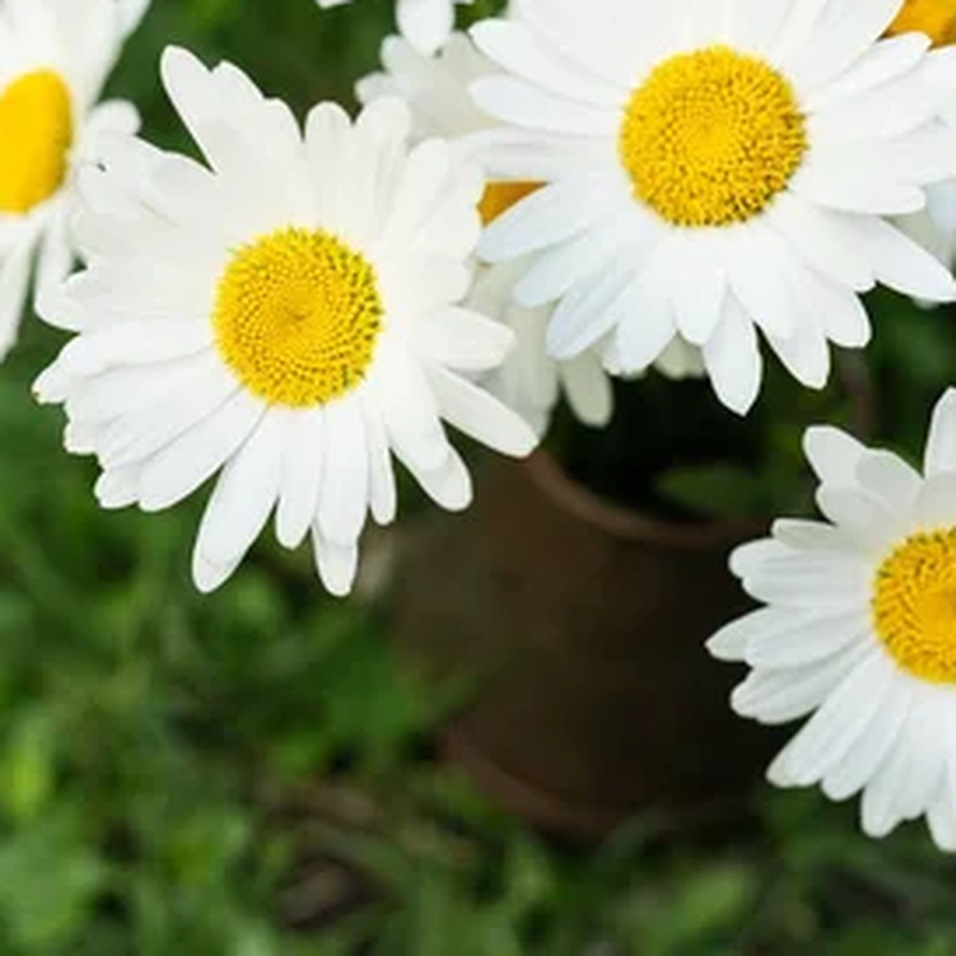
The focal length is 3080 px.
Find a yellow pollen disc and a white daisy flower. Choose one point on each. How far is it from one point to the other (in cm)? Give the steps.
Yellow pollen disc: pixel (299, 316), depth ≈ 43.7 cm
White daisy flower: pixel (274, 323), depth ≈ 43.8 cm
Offset in the image plane ≈ 0.4 cm
Depth offset = 43.8 - 43.7 = 0.1 cm
Distance = √(offset in the image plane² + depth offset²) = √(0.4² + 0.1²) = 0.4 cm
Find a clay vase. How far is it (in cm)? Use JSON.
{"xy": [583, 653], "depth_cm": 60.3}
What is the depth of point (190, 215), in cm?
43.2
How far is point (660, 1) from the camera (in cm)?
43.1
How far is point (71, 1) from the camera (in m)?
0.494
